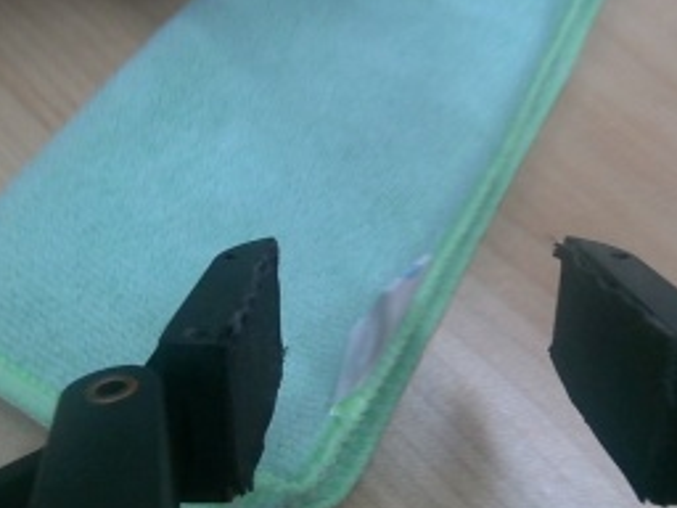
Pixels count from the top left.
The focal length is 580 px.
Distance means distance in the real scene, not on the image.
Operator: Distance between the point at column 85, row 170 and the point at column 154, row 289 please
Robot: My estimate is 4.7 cm.
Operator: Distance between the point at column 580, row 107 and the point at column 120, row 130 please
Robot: My estimate is 14.8 cm.
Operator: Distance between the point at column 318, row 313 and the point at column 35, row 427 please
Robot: My estimate is 7.4 cm.
